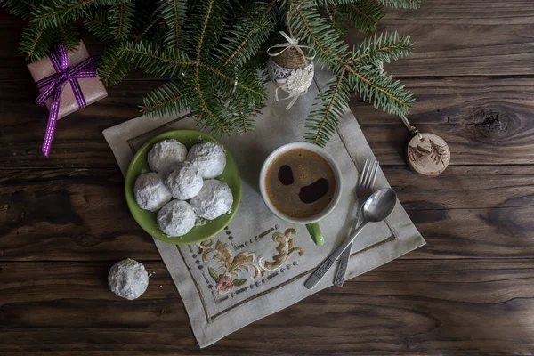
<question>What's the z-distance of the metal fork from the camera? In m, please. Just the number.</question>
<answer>0.652</answer>
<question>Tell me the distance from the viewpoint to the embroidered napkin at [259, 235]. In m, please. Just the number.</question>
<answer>0.652</answer>
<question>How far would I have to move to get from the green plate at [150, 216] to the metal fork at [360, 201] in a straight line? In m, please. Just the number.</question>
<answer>0.233</answer>
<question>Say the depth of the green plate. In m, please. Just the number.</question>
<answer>0.628</answer>
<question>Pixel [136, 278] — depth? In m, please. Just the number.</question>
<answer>0.625</answer>
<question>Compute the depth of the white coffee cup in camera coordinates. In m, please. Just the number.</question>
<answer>0.614</answer>
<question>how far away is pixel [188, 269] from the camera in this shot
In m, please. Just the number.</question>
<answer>0.646</answer>
